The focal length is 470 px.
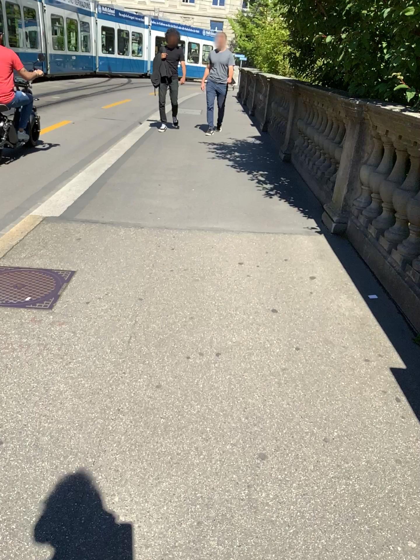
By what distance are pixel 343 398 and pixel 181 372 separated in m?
0.72

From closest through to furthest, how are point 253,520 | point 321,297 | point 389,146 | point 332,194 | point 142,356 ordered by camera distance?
point 253,520
point 142,356
point 321,297
point 389,146
point 332,194

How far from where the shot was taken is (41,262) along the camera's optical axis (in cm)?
311

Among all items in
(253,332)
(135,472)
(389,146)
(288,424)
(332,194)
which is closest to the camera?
(135,472)

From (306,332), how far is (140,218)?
2.00m

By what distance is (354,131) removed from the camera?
383cm

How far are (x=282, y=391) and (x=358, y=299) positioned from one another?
1118mm

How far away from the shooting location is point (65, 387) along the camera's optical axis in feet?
6.46

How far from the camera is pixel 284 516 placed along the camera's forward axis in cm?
147

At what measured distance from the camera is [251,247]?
11.7ft

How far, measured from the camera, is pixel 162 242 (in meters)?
3.54

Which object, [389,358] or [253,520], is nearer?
[253,520]

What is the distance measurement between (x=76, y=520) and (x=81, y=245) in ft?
7.45

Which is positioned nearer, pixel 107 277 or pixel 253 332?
pixel 253 332

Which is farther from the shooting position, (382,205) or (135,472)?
(382,205)

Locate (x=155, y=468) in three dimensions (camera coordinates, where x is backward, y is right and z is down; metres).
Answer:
(-1.61, -0.19, 0.66)

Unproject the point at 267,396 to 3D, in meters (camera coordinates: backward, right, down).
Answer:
(-2.01, 0.24, 0.51)

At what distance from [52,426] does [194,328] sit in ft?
3.01

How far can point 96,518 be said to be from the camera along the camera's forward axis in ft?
4.69

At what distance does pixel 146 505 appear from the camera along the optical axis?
1479 mm

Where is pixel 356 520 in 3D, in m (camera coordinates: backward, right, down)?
(-1.47, 0.46, 0.77)

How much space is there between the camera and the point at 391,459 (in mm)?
1713

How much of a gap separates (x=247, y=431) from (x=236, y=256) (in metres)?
1.77
